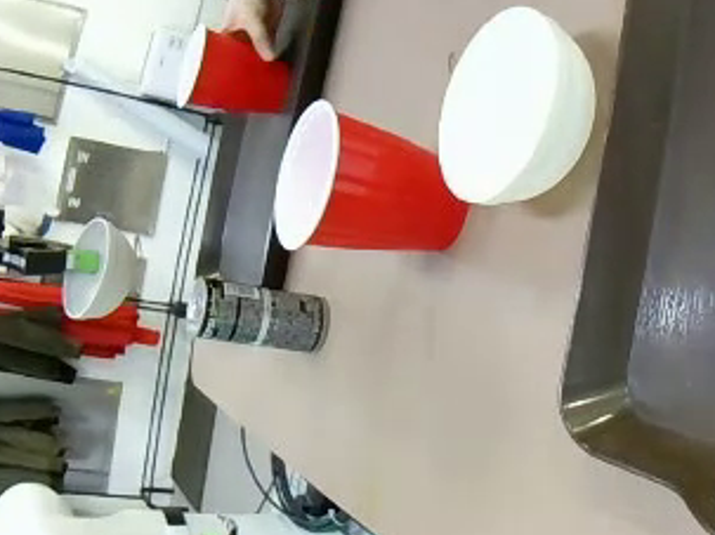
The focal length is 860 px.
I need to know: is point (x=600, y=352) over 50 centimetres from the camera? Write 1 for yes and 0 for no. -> 0
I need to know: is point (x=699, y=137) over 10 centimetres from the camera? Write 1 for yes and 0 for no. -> 1
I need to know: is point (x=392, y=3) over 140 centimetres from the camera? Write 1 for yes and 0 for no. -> 0
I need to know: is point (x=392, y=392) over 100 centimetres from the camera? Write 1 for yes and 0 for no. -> 0
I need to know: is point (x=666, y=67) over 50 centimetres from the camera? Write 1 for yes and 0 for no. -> 0
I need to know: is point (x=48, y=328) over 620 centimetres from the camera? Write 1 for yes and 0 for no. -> 0
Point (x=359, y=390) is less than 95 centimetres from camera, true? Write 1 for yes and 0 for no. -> 1
